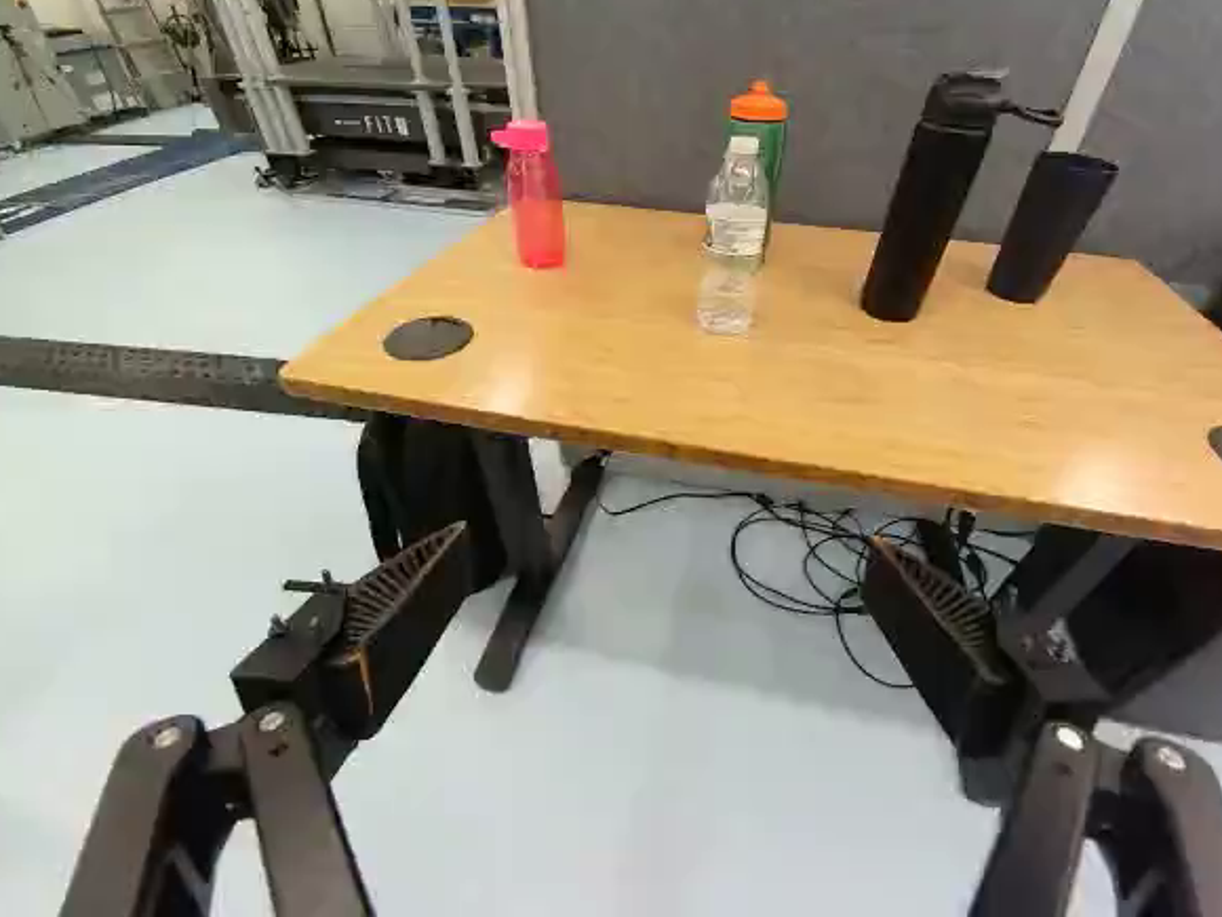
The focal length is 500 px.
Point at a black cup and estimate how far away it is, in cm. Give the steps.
Position in the image: (1065, 188)
Endpoints: (1015, 210), (1076, 240)
Apparent span = √((1076 − 1015)² + (240 − 210)²) = 68 px
Real span ≈ 7.9 cm
Depth = focal length × real span / apparent span = 500 × 7.9 / 68 = 58.1 cm
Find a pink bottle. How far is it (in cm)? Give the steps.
Position in the image: (531, 173)
Endpoints: (508, 200), (559, 188)
Apparent span = √((559 − 508)² + (200 − 188)²) = 52 px
Real span ≈ 6.9 cm
Depth = focal length × real span / apparent span = 500 × 6.9 / 52 = 66.3 cm
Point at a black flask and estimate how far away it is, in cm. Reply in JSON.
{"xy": [963, 106], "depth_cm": 48.0}
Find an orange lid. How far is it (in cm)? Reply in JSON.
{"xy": [761, 106], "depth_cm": 59.6}
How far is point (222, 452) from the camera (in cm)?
143.2
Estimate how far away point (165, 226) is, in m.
2.736
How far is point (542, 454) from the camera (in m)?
1.461
